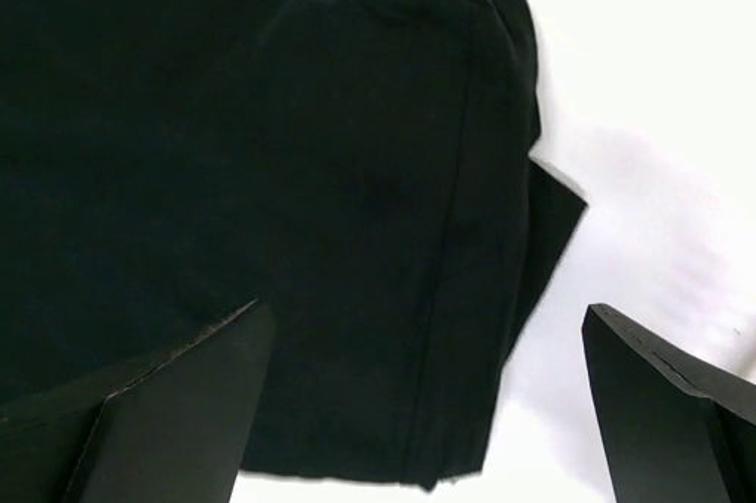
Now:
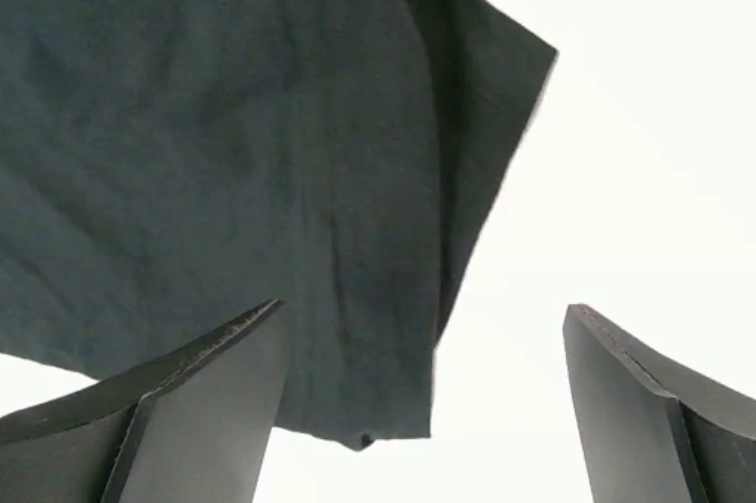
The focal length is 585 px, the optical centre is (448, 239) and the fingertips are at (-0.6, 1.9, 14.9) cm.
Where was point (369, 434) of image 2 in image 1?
[436, 476]
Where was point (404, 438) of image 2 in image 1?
[460, 474]
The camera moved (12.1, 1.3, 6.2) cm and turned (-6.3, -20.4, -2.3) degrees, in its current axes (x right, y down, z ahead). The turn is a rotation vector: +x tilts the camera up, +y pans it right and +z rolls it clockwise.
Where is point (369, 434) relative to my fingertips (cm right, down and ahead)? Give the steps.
Same point in image 1: (436, 476)
Lens distortion: small
Without the rotation = (436, 476) rotated by (6.3, 20.4, 2.3) degrees = (640, 418)
Disparity in x = 640 - 369 = 271 px
Pixels from centre = 640 - 448 = 192 px
Depth = (focal length × move right - pixels from centre × move ahead) / disparity = (585 × 12.1 - 192 × 6.2) / 271 = (7078.5 - 1190.4) / 271 = 5888.1 / 271 = 21.7 cm
Right of the camera = (x - centre x) × depth / focal length = (369 - 448) × 21.7 / 585 = -2.9 cm
Down from the camera = (y - centre y) × depth / focal length = (434 - 239) × 21.7 / 585 = 7.2 cm
From the fingertips = (right, down, depth) - fingertips = (-2.9, 7.2, 21.7) - (-0.6, 1.9, 14.9) = (-2.3, 5.3, 6.8) cm
Between the fingers? no
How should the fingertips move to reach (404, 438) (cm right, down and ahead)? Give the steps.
Same point in image 1: (460, 474)
Lens distortion: small
Without the rotation = (460, 474) rotated by (6.3, 20.4, 2.3) degrees = (666, 420)
Disparity in x = 666 - 404 = 262 px
Pixels from centre = 666 - 448 = 218 px
Depth = (focal length × move right - pixels from centre × move ahead) / disparity = (585 × 12.1 - 218 × 6.2) / 262 = (7078.5 - 1351.6) / 262 = 5726.9 / 262 = 21.9 cm
Right of the camera = (x - centre x) × depth / focal length = (404 - 448) × 21.9 / 585 = -1.6 cm
Down from the camera = (y - centre y) × depth / focal length = (438 - 239) × 21.9 / 585 = 7.4 cm
From the fingertips = (right, down, depth) - fingertips = (-1.6, 7.4, 21.9) - (-0.6, 1.9, 14.9) = (-1.0, 5.5, 7.0) cm
Between the fingers? no
